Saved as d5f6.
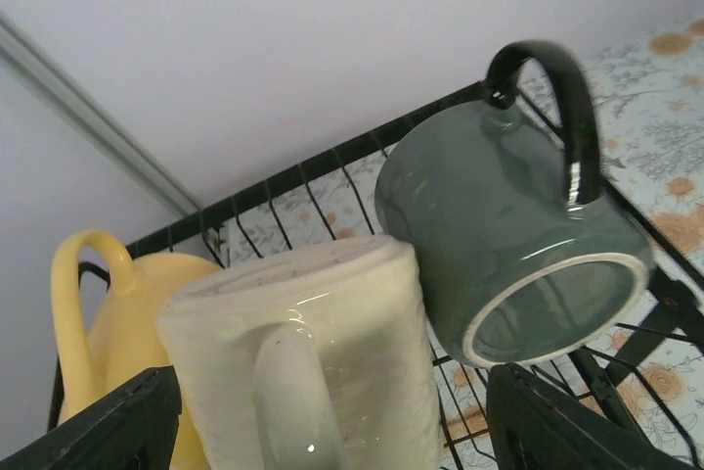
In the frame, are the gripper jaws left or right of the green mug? left
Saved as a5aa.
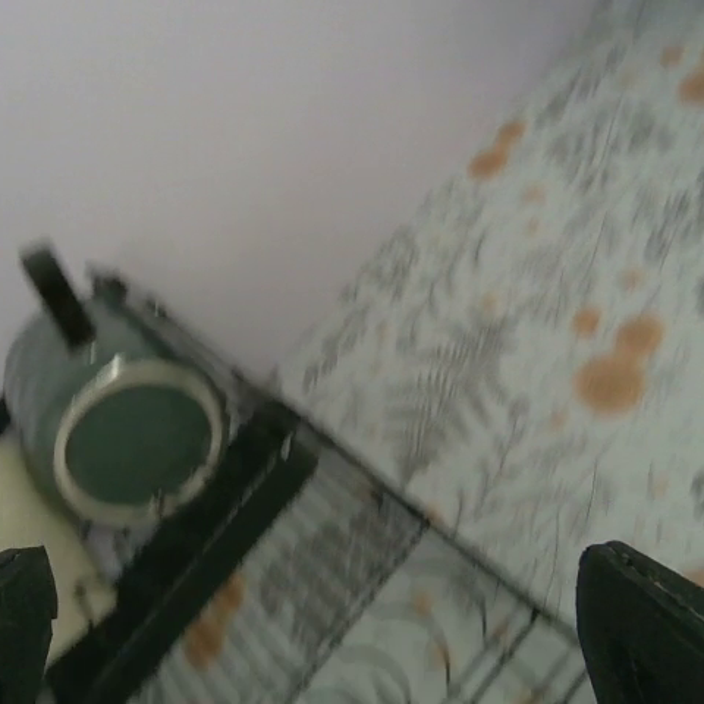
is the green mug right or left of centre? left
